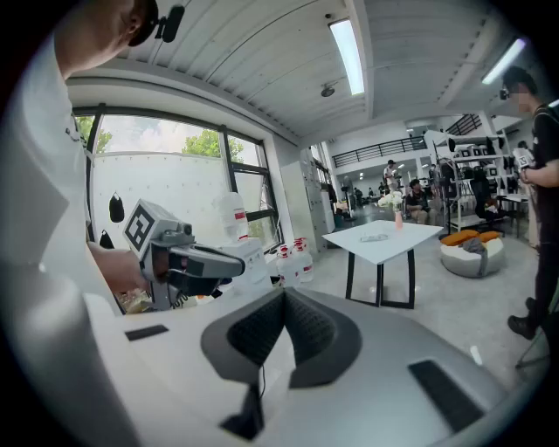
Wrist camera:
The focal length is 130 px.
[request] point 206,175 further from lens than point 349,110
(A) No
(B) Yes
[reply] (A)
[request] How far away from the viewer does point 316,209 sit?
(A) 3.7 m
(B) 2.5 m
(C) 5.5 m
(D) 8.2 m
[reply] (B)
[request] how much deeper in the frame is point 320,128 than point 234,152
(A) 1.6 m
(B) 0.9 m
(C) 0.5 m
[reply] (B)
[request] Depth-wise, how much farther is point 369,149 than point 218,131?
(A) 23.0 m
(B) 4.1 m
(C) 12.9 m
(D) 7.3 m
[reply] (B)
